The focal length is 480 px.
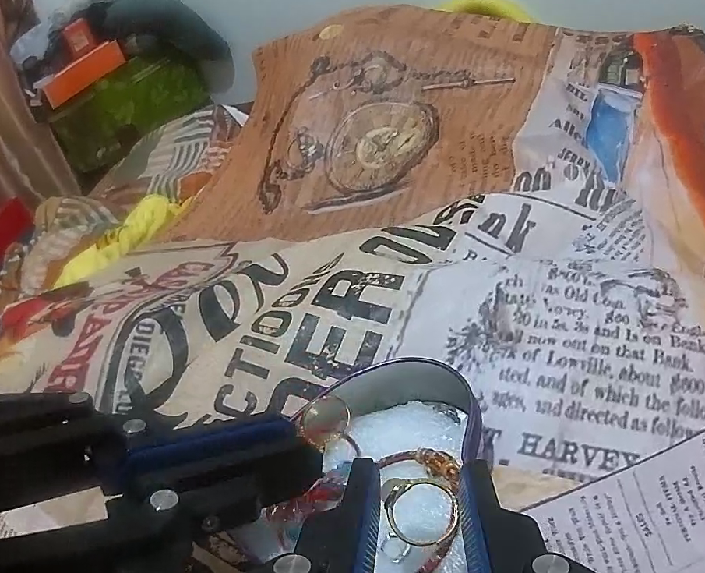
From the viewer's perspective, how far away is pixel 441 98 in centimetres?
48.3

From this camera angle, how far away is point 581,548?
0.13m

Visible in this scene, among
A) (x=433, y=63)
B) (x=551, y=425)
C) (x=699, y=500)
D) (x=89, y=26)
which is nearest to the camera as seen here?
(x=699, y=500)

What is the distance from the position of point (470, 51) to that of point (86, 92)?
1273mm

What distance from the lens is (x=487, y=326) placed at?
211 mm

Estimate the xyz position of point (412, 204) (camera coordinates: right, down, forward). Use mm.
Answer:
(50, -71, 410)

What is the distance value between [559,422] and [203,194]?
1.740ft

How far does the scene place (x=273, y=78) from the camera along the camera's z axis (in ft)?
1.98

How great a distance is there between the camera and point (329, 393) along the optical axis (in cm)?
17.5

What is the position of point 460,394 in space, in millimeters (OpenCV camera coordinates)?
(37, 37, 162)

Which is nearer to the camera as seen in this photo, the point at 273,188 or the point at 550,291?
the point at 550,291

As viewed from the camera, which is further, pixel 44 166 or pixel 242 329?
pixel 44 166

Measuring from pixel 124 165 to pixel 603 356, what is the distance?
3.871 ft

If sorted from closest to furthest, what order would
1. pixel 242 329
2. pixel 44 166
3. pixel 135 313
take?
pixel 242 329 → pixel 135 313 → pixel 44 166

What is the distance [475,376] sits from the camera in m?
0.19

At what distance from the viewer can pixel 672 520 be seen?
12.5 cm

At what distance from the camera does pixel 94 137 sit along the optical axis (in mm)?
1423

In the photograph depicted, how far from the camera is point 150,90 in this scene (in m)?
1.42

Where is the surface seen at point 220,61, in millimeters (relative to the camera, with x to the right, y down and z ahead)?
(-491, -824, 1579)

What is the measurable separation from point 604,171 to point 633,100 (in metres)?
0.17

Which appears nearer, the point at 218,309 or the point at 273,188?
the point at 218,309

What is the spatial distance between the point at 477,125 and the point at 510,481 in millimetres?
353

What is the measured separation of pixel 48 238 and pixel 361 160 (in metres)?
0.73
